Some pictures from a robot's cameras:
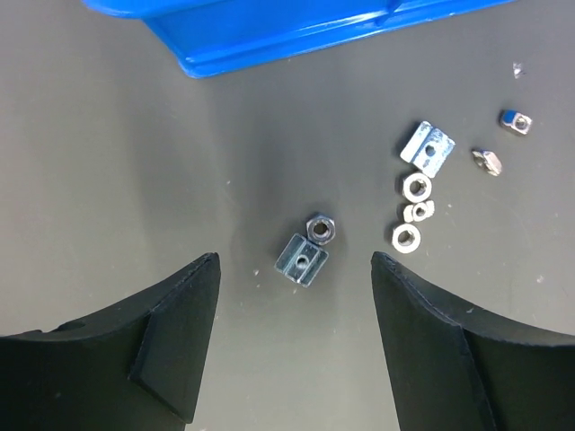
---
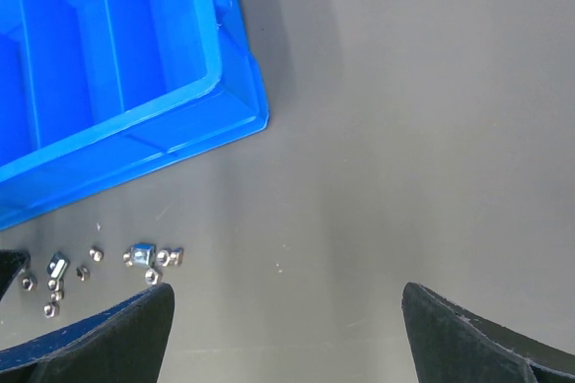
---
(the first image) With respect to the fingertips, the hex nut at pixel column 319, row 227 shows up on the right side of the frame.
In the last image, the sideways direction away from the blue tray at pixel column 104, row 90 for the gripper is right.
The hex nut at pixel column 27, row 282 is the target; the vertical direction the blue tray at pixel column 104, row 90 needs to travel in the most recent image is down.
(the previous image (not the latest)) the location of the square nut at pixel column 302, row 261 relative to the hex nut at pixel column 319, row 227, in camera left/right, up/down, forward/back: 0.3 inches to the left, 0.6 inches down and 0.0 inches back
